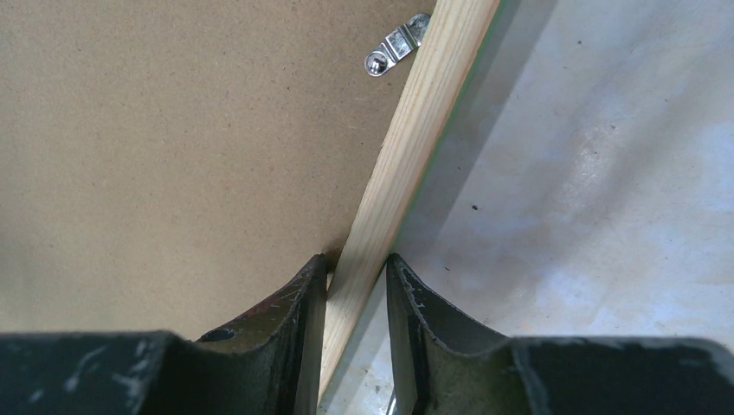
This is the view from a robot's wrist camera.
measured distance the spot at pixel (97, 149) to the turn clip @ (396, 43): 15cm
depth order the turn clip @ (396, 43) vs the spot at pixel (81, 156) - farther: the spot at pixel (81, 156)
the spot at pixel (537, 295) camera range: 14cm
